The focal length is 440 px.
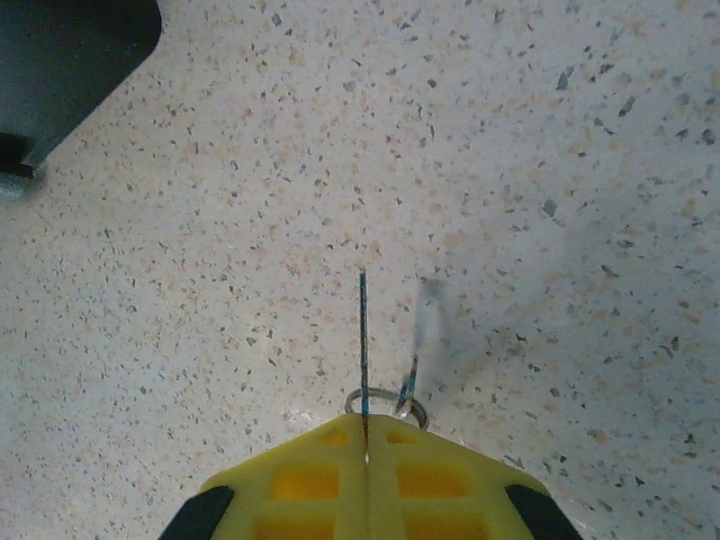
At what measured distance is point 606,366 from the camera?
0.351 feet

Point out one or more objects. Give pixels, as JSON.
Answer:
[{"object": "key", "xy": [363, 338]}]

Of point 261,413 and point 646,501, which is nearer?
point 646,501

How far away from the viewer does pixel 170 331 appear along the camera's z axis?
18.4cm

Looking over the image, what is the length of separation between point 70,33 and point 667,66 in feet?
0.625

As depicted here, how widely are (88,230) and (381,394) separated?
167 millimetres

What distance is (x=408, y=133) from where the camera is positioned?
0.424 ft

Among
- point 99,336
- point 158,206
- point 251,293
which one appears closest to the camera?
point 251,293

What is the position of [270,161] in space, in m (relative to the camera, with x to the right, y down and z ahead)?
(-0.032, -0.040, 0.154)

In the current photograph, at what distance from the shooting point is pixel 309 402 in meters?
0.151

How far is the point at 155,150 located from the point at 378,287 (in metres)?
0.117

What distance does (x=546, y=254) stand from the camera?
0.370 feet

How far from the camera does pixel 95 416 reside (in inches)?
8.45

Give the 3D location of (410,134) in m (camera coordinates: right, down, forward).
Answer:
(0.014, -0.041, 0.129)

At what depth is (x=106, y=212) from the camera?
0.665 feet

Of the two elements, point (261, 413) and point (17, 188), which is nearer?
point (261, 413)

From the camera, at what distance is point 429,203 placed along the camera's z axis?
0.127 meters

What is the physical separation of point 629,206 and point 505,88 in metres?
0.043
